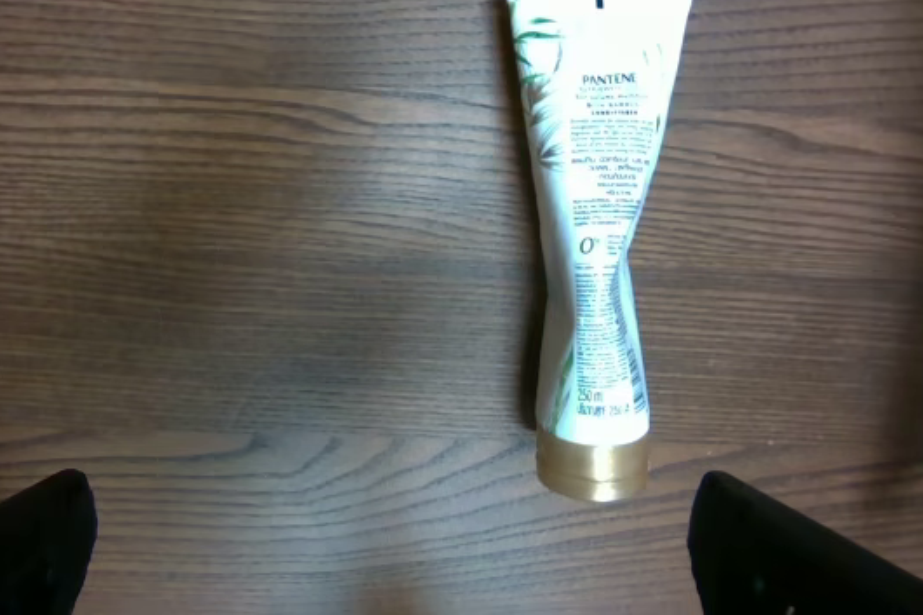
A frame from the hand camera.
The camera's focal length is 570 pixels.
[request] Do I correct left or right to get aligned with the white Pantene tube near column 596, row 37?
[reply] right
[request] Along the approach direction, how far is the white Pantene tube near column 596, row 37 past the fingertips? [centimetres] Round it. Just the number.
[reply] 17
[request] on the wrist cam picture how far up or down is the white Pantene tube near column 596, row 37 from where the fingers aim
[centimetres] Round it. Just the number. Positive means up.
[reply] +7
